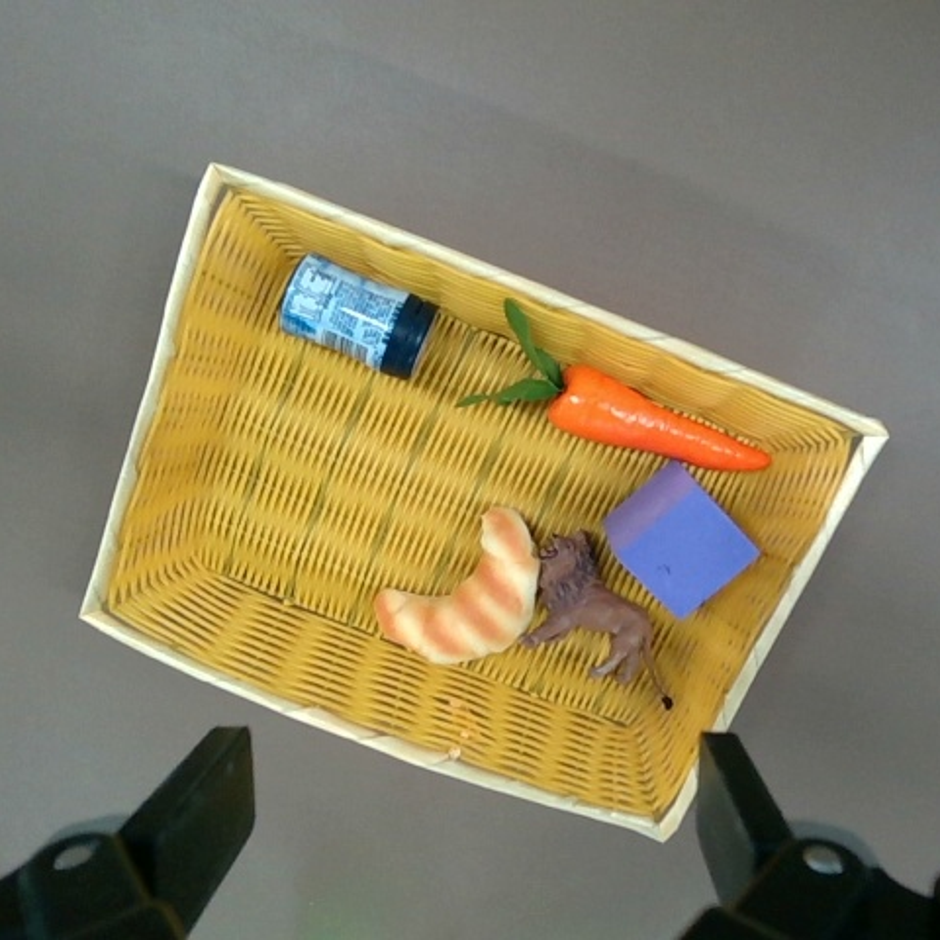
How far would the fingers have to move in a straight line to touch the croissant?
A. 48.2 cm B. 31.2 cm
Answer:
B. 31.2 cm
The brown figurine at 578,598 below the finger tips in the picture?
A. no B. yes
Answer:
A. no
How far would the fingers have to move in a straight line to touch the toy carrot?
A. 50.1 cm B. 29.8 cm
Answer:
B. 29.8 cm
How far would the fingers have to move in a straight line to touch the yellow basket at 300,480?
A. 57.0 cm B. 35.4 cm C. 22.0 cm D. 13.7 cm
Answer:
B. 35.4 cm
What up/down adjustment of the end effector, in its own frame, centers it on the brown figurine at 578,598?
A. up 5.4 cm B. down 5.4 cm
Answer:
B. down 5.4 cm
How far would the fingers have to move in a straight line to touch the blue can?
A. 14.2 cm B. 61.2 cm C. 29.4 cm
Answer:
C. 29.4 cm
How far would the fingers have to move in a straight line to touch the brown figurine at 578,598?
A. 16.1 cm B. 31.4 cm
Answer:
B. 31.4 cm
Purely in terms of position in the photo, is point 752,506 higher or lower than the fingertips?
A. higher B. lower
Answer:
A. higher
